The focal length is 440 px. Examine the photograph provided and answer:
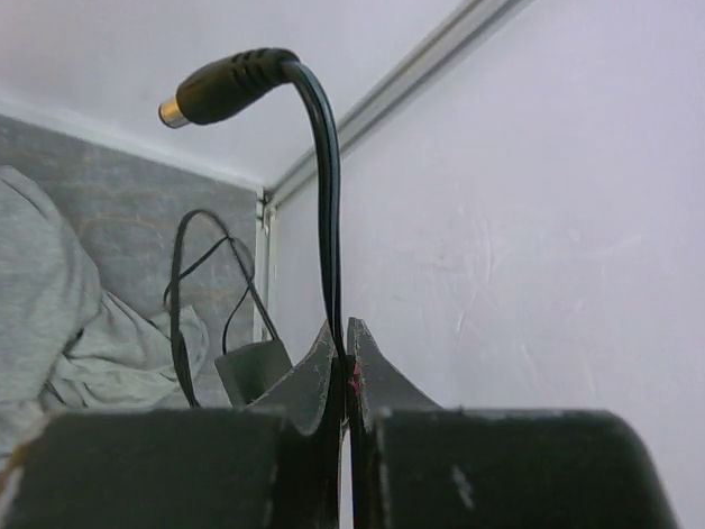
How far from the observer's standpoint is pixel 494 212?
0.351 metres

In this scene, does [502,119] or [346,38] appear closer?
[502,119]

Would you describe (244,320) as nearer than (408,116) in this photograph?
No

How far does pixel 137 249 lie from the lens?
504 mm

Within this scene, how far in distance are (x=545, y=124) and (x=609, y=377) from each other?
18.6 centimetres

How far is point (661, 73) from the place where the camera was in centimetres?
27.1

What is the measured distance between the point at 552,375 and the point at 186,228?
1.468ft

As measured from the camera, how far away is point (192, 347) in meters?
0.488

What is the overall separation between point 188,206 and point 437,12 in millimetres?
366

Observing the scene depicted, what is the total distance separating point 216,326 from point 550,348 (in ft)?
1.260

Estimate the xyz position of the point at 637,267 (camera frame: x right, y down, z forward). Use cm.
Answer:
(17.1, 0.2, 26.2)

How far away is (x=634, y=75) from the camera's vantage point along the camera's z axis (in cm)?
28.3

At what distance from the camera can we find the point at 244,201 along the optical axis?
621 mm

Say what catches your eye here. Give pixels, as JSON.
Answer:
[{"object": "plug", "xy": [225, 90]}, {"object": "small black power brick", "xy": [254, 372]}]

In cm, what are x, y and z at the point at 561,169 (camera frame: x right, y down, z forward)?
(14.9, -6.8, 31.2)

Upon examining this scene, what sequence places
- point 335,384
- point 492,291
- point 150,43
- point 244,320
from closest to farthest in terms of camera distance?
1. point 335,384
2. point 492,291
3. point 150,43
4. point 244,320

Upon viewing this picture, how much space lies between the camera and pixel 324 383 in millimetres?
89

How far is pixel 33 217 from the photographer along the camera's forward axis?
0.388 meters
